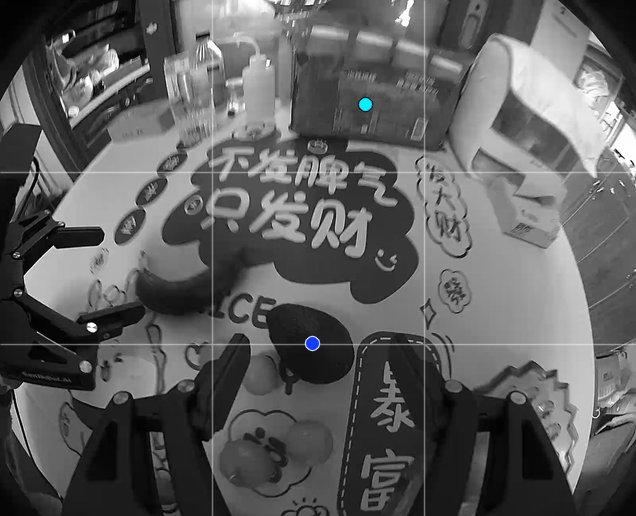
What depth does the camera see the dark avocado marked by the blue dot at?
17.5 cm
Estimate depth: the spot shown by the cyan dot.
30.4 cm
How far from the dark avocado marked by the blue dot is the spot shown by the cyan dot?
34.8 cm
